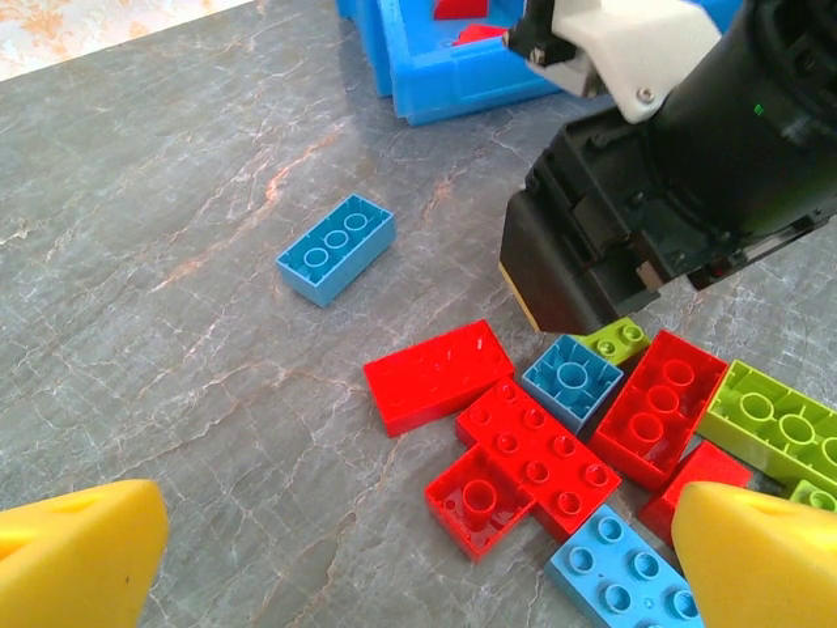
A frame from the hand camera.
From the camera's view, can you rule out the blue lego at (570,380) being to the left of the blue brick at (335,251)?
Yes
To wedge a folded napkin into the gap between the blue brick at (335,251) and the blue lego at (570,380), which side of the blue lego at (570,380) should it go against, from the camera's view: left or right?
Left
